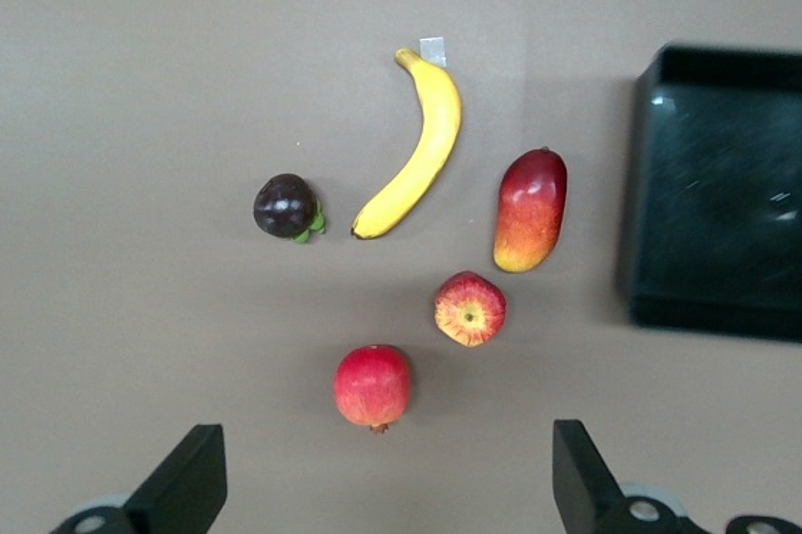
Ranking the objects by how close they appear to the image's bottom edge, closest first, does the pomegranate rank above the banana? yes
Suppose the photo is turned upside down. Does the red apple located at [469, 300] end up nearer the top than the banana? yes
